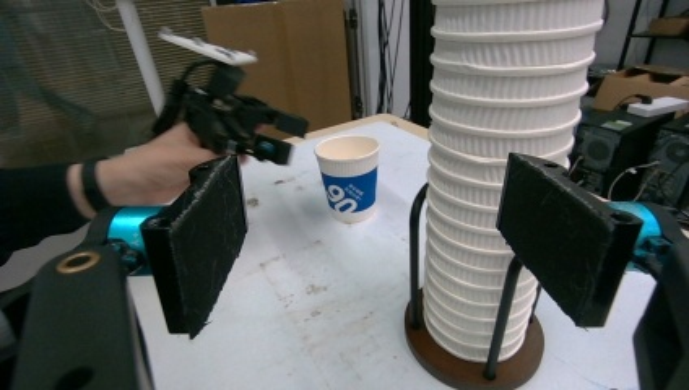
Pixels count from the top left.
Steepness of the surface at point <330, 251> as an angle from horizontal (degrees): 0
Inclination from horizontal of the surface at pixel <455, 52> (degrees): 88
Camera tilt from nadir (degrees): 60
